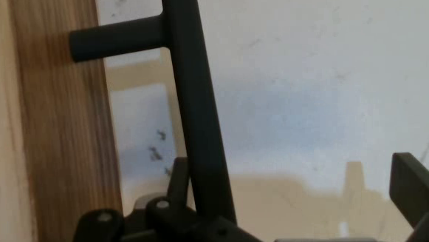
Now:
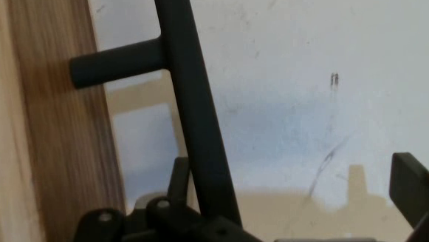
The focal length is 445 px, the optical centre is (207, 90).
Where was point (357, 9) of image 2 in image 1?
out of view
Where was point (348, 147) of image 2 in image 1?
out of view
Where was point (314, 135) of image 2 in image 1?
[428, 104]
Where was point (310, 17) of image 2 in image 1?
out of view
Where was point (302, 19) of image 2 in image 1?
out of view
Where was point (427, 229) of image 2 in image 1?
on the gripper
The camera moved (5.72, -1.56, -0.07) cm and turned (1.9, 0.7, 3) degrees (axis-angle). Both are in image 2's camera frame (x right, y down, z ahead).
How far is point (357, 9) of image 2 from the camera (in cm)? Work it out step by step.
In image 1: out of view, so can't triangulate
Depth: about 25.4 cm
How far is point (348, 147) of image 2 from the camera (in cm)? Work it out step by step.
In image 1: out of view, so can't triangulate
Depth: about 24.0 cm
